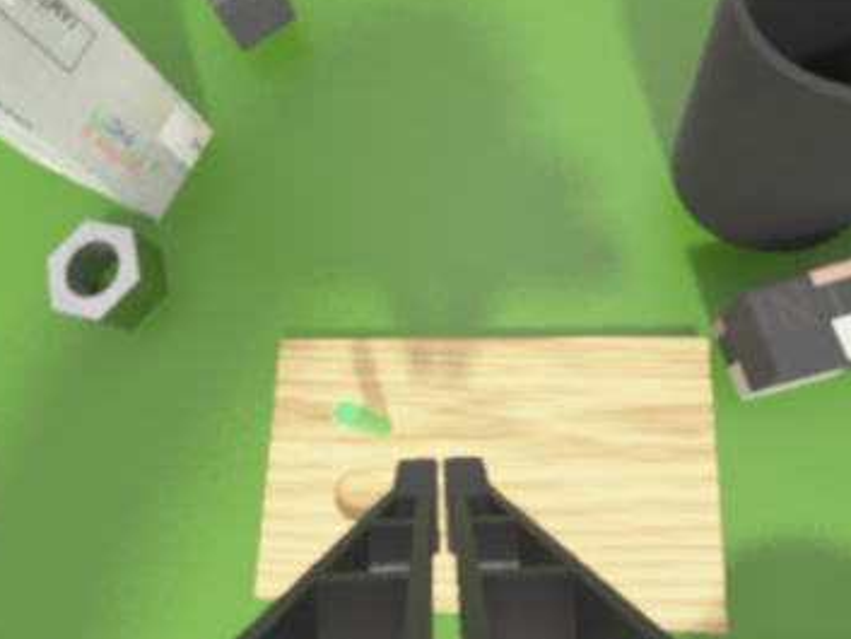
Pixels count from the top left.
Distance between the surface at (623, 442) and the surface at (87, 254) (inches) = 8.8
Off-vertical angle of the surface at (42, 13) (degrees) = 0
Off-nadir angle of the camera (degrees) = 20
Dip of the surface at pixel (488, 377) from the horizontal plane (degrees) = 0
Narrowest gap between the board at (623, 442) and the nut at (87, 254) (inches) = 2.4
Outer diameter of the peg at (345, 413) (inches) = 0.3
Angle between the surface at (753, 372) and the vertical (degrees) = 0
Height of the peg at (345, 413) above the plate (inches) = 1.6
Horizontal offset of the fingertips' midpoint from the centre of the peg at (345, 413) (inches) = 1.5
